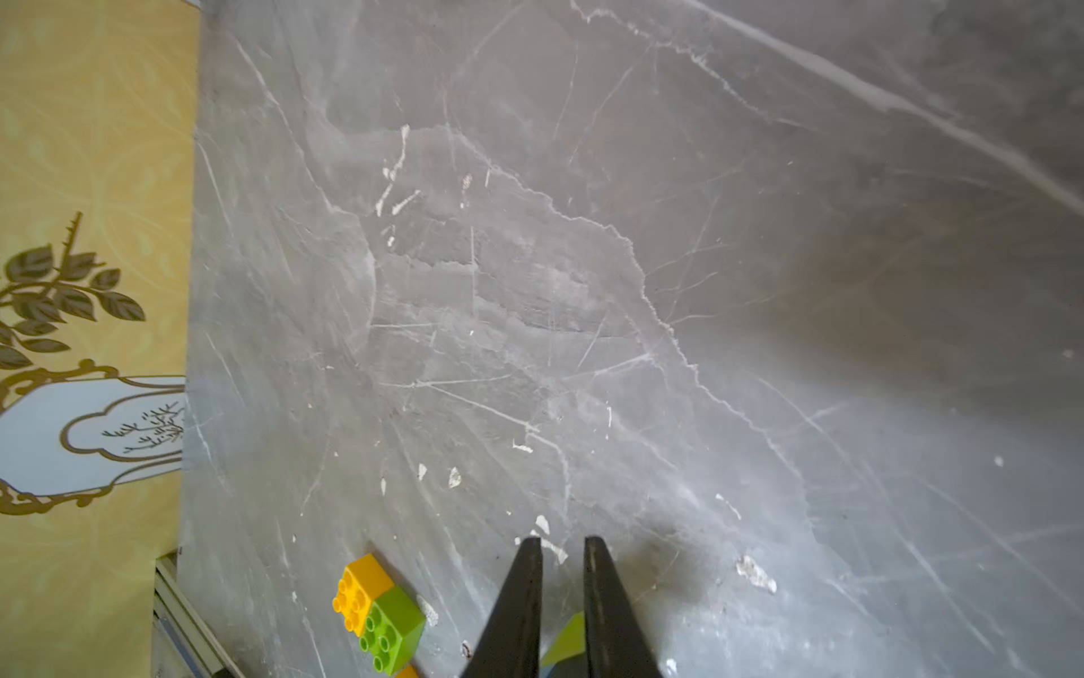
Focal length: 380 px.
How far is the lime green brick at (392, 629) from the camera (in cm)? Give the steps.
Actual span ≈ 4.2 cm
Endpoints: (366, 651), (418, 609)
Apparent span = √((418 - 366)² + (651 - 609)²) = 67 px
Depth = focal length × actual span / apparent span = 380 × 4.2 / 67 = 23.8 cm
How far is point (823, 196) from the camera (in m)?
0.147
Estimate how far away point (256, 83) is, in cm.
37.4
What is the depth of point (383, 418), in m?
0.278
